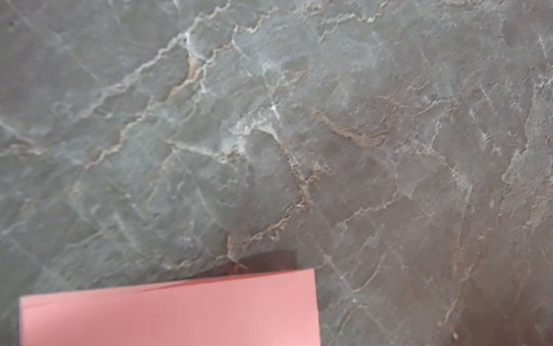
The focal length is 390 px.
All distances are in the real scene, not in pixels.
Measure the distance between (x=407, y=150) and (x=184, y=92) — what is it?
85 millimetres

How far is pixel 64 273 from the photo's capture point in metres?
0.09

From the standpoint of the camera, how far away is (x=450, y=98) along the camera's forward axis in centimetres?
17.2

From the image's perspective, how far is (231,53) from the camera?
12.5 centimetres

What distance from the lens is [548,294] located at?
0.559ft

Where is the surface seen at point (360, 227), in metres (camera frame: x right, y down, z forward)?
(0.027, 0.017, 0.131)

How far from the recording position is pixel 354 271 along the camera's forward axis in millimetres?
125

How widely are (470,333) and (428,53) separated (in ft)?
0.34

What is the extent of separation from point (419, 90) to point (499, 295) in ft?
0.27

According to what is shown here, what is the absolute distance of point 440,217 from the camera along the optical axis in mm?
151

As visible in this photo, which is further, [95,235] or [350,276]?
[350,276]

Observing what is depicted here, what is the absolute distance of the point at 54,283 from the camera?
8.4 cm

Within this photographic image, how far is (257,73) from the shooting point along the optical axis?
0.419ft

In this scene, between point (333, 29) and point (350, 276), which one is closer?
point (350, 276)

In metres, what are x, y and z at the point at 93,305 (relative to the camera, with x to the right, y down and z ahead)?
(-0.043, 0.029, 0.086)

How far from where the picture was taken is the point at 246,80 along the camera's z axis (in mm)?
125

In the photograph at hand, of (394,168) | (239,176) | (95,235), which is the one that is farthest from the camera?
(394,168)

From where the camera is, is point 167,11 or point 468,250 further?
point 468,250

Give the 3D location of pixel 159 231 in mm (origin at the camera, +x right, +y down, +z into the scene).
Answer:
(-31, 15, 99)

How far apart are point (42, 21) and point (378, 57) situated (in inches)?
4.46

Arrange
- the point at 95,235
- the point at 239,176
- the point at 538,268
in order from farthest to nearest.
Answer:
1. the point at 538,268
2. the point at 239,176
3. the point at 95,235

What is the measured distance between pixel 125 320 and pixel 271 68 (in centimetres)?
8.4

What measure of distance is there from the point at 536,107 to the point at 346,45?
113 millimetres
